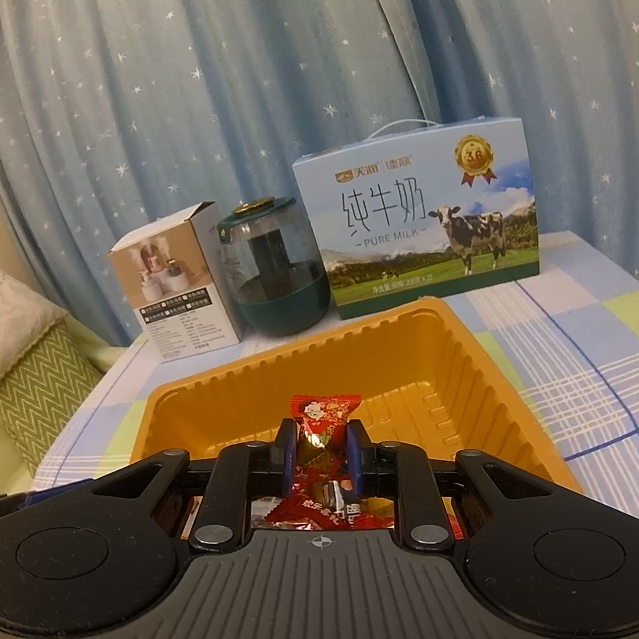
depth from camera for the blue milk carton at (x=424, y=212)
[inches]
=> 15.2 in
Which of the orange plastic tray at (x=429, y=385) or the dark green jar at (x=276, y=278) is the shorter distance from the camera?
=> the orange plastic tray
